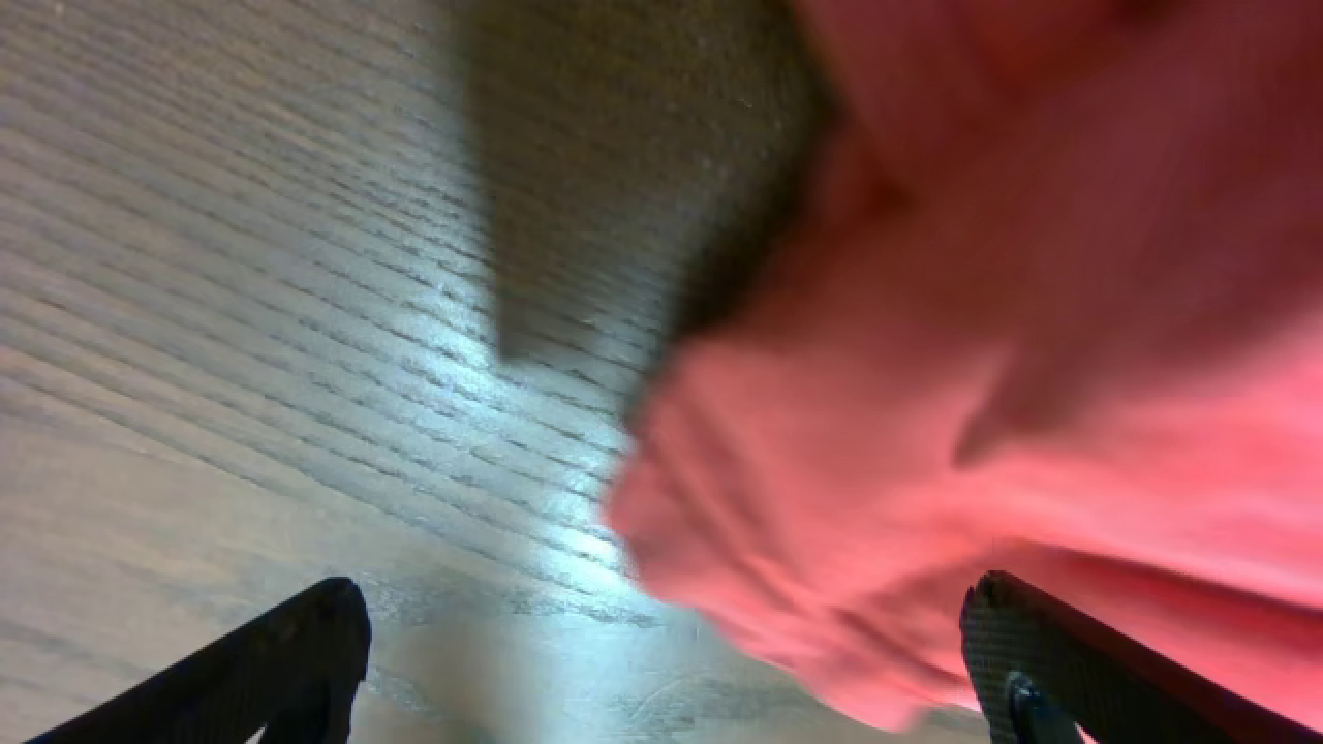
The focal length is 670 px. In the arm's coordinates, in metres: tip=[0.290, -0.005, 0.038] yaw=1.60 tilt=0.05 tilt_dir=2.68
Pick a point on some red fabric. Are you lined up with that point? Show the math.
Red fabric: pixel (1003, 389)
Spot straight below the gripper: (658, 445)
Gap right in the image ~ 0.062 m
Gap up in the image ~ 0.018 m
Image right, in the arm's axes = (cos(yaw), sin(yaw)) = (cos(1.60), sin(1.60)) = (-0.029, 1.000)
Image up, in the arm's axes = (-sin(yaw), cos(yaw)) = (-1.000, -0.029)
Move = gap right * image right + gap up * image up = 0.062 * (-0.029, 1.000) + 0.018 * (-1.000, -0.029) = (-0.020, 0.061) m
New position = tip + move = (0.290, -0.005) + (-0.020, 0.061) = (0.270, 0.056) m
Distance to move = sqrt((-0.020)**2 + 0.061**2) = 0.064 m
Lined up (within 0.02 m)? 0.064 >= 0.02, so no
